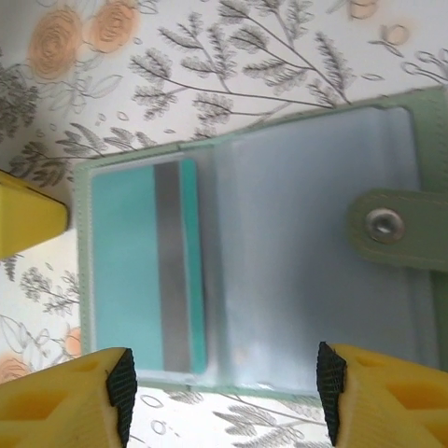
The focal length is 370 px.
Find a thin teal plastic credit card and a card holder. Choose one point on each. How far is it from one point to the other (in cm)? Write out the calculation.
Thin teal plastic credit card: pixel (147, 310), depth ~ 15.2 cm
Card holder: pixel (239, 249), depth ~ 14.0 cm
Gap in the image plane ~ 4.6 cm
Depth gap = 15.2 - 14.0 = 1.2 cm
Straight-line distance = sqrt(gap in the image plane**2 + depth gap**2) = sqrt(4.6**2 + 1.2**2) = 4.8 cm
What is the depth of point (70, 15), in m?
0.196
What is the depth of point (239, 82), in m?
0.151
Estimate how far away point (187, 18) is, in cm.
16.4
